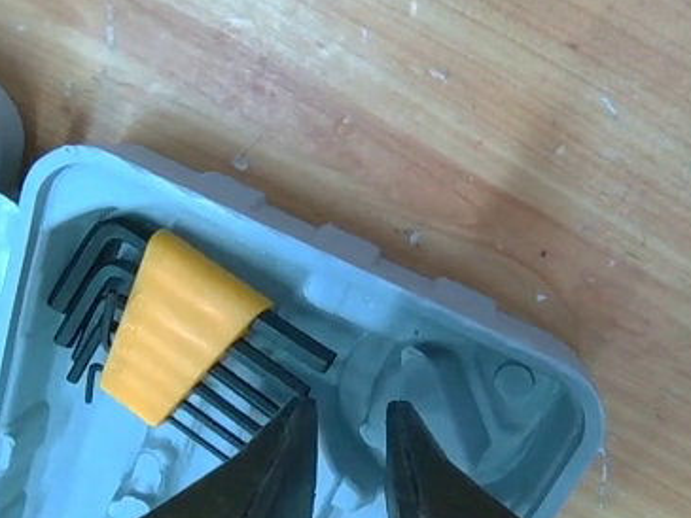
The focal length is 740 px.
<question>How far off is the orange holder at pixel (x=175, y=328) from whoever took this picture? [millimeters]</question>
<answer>151 millimeters.</answer>
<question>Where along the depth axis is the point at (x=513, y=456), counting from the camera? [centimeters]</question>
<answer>15.4 centimeters.</answer>
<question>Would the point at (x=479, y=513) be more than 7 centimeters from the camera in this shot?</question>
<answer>Yes.</answer>
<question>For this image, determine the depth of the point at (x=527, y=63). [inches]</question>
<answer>5.5 inches.</answer>
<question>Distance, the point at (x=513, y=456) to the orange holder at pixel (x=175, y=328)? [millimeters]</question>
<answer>76 millimeters.</answer>
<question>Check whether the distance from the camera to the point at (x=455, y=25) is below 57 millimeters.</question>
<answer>No.</answer>
